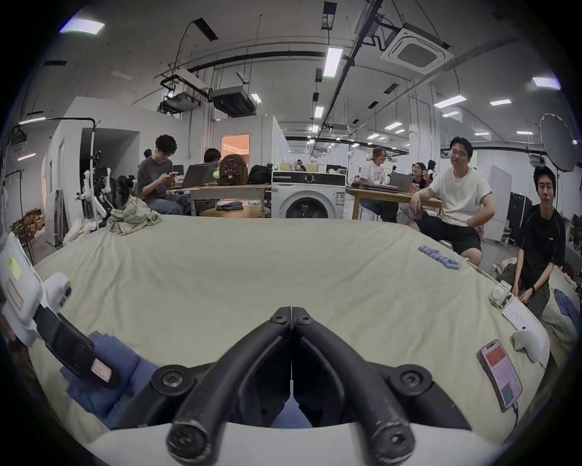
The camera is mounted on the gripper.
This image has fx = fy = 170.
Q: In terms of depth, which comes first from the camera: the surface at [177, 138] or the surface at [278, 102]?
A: The surface at [177, 138].
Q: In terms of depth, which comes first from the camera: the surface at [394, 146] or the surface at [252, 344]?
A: The surface at [252, 344].
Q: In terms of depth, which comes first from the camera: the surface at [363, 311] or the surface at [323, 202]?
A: The surface at [363, 311].
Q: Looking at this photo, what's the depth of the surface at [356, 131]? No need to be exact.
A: Around 6.7 m.
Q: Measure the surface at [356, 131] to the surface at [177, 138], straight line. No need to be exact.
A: Around 7.4 m.
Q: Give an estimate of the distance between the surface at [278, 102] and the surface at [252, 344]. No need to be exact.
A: Around 8.2 m.
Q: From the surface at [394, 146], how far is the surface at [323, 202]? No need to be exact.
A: Around 7.4 m.
